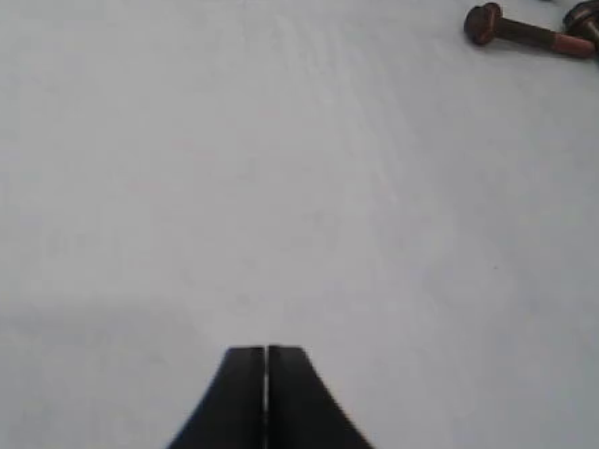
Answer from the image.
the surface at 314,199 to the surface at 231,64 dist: 6.4 cm
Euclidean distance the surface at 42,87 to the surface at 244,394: 17.0 cm
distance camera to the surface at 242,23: 26.3 cm
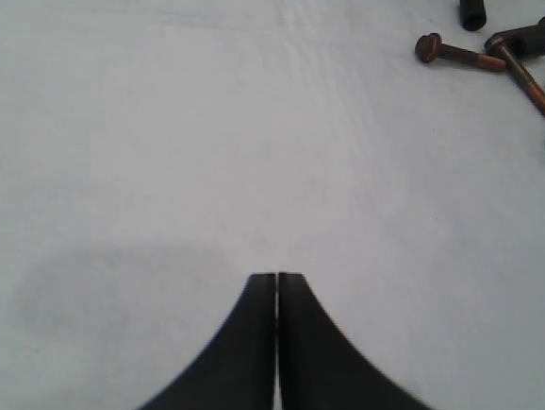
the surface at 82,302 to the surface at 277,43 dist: 19.3 cm
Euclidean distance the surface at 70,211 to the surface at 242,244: 7.5 cm
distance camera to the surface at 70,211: 19.8 cm
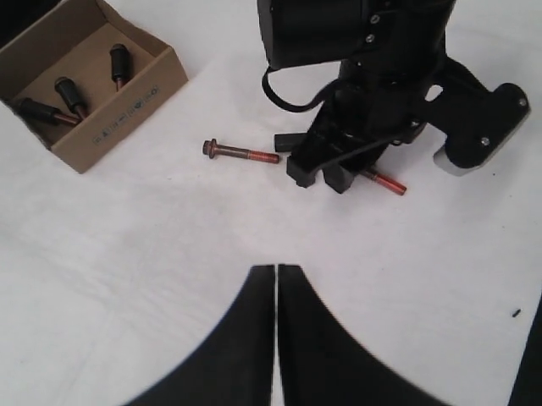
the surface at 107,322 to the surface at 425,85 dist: 31.0 cm
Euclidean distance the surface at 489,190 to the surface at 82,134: 36.8 cm
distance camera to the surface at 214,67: 45.3 cm
